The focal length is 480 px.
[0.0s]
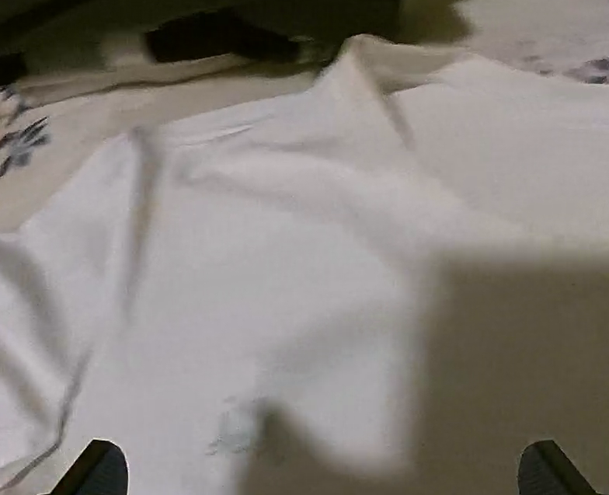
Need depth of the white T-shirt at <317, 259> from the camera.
about 202 mm

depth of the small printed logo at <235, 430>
about 178 mm

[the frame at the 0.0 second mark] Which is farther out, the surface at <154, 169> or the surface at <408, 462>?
the surface at <154, 169>

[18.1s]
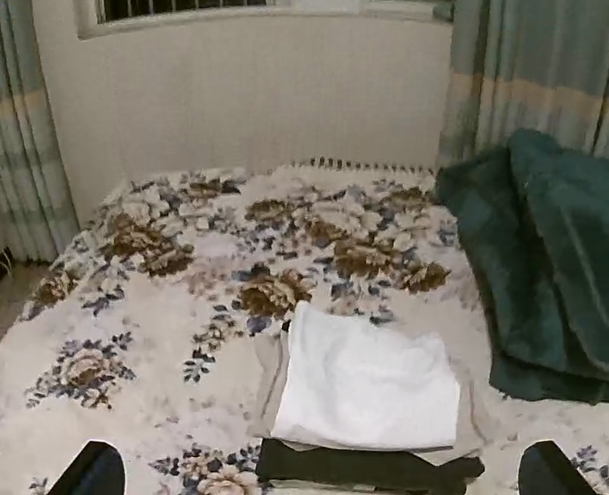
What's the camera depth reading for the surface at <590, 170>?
about 1132 mm

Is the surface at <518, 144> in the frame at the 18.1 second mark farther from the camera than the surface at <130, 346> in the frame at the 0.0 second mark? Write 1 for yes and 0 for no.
1

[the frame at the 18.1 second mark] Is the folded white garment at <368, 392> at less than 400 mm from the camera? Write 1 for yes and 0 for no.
0

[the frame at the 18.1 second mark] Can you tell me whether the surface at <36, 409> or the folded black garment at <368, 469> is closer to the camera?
the folded black garment at <368, 469>

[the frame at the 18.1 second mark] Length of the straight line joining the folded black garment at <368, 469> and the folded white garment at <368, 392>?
about 109 mm

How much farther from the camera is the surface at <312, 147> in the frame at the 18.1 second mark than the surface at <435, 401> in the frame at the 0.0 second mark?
1558 mm

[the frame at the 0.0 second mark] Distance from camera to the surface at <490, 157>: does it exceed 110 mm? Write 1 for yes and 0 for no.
1

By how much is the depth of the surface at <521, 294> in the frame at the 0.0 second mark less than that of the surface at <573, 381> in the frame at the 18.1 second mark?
562 mm

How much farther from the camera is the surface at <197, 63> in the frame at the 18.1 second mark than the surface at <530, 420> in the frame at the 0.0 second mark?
1453 mm

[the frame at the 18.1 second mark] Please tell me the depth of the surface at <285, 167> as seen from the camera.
about 1536 mm

